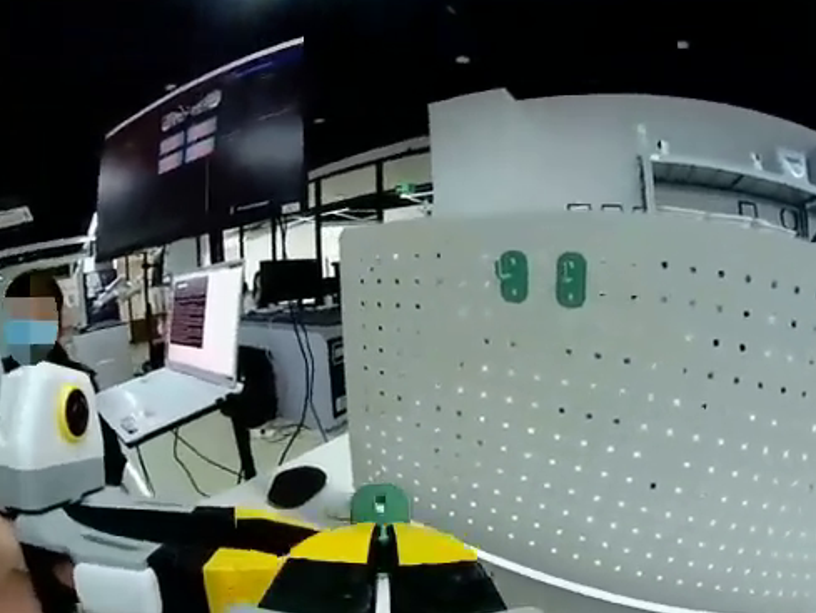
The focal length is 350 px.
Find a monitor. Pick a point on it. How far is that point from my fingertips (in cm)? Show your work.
Where the fingertips would meet: at (407, 502), depth ≈ 12.8 cm
Monitor: at (287, 281), depth ≈ 293.1 cm
Ahead = object depth - fingertip depth = 293.1 - 12.8 = 280.3 cm
Right of the fingertips ≈ -79.1 cm
Down from the fingertips ≈ -72.3 cm
Total distance = √(ahead² + right² + down²) = √(280.3² + (-79.1)² + (-72.3)²) = 300.1 cm
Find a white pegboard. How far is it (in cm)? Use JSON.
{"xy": [669, 441], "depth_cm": 21.0}
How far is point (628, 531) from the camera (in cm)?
24.0
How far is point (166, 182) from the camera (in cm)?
54.9
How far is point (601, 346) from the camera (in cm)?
24.2
